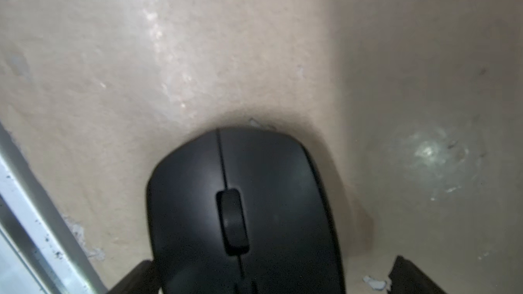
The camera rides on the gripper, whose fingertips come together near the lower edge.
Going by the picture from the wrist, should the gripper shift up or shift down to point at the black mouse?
Go up to aim at the black mouse.
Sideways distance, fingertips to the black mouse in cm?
It comes to 0.9 cm left.
